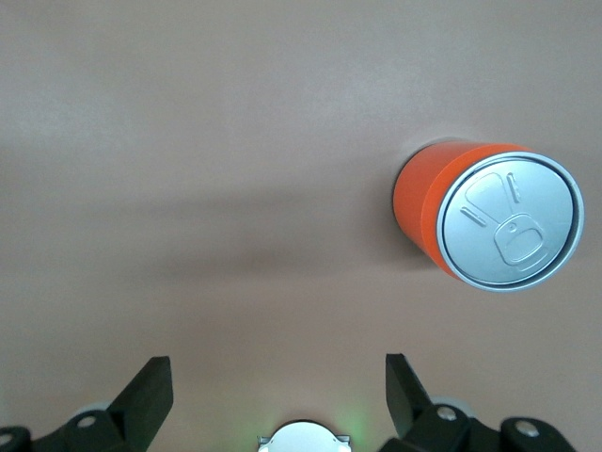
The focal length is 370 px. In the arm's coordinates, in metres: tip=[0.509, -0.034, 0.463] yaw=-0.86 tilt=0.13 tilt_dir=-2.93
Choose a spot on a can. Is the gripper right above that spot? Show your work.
Can: pixel (471, 217)
Going straight down, the gripper lands at: (311, 200)
Gap right in the image ≈ 0.187 m
Gap up in the image ≈ 0.013 m (measured parallel to the ground, though from here the point appears below the landing spot)
Image right, in the arm's axes = (cos(yaw), sin(yaw)) = (cos(-0.86), sin(-0.86)) = (0.652, -0.758)
Image up, in the arm's axes = (-sin(yaw), cos(yaw)) = (0.758, 0.652)
Move = gap right × image right + gap up × image up = 0.187 × (0.652, -0.758) + 0.013 × (0.758, 0.652) = (0.132, -0.133) m
Goal = tip + move = (0.509, -0.034) + (0.132, -0.133) = (0.641, -0.167) m
Length of the move = √(0.132² + (-0.133)²) = 0.187 m
Lined up (within 0.02 m)? 0.187 ≥ 0.02, so no
